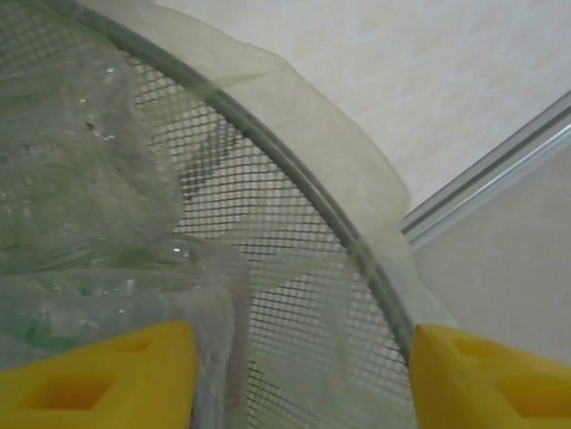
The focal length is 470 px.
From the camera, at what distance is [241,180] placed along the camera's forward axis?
19.2cm

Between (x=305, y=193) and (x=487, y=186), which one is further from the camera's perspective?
(x=487, y=186)

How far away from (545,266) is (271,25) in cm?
46.9

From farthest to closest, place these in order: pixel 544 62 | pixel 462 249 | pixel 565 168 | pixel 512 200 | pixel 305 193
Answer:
pixel 462 249
pixel 512 200
pixel 565 168
pixel 544 62
pixel 305 193

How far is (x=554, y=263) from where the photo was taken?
55.5cm

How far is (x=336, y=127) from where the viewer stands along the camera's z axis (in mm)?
188

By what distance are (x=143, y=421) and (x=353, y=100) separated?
33.7 centimetres

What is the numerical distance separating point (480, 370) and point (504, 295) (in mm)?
593

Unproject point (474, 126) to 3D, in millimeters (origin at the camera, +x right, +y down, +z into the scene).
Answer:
(206, -96, 499)

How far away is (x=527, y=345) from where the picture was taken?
1.894 ft

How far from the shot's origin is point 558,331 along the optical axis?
1.806 feet

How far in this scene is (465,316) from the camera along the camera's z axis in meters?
0.639

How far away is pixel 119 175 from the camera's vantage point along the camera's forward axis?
0.174m

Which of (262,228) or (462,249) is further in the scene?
(462,249)

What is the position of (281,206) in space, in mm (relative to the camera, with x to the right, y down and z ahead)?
(-1, -3, 191)

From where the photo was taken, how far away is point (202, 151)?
187 mm

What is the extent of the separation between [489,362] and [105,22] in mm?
151

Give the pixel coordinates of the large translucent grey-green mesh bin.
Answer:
(277, 203)
